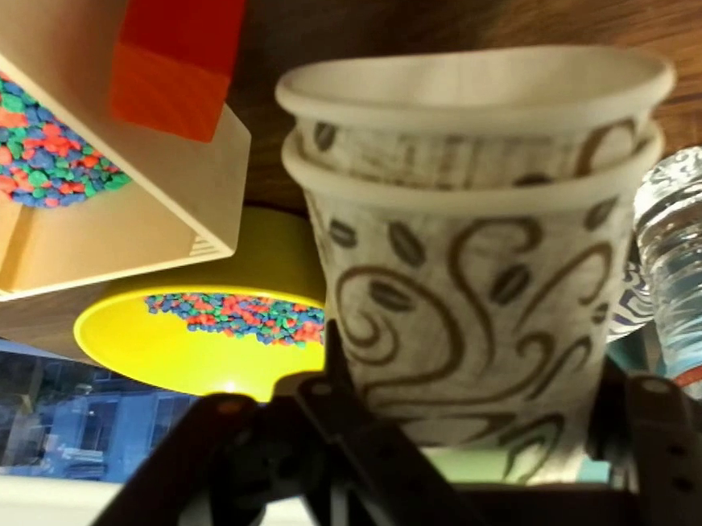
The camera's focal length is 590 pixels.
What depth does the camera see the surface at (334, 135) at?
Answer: Roughly 9.4 centimetres from the viewpoint.
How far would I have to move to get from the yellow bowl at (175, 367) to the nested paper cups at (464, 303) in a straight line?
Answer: Around 32.4 centimetres.
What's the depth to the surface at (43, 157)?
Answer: Close to 25.6 centimetres.
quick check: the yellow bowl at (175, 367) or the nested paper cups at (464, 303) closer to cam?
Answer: Going with the nested paper cups.
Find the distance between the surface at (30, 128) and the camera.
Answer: Roughly 24.6 centimetres.
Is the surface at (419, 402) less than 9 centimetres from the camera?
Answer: No
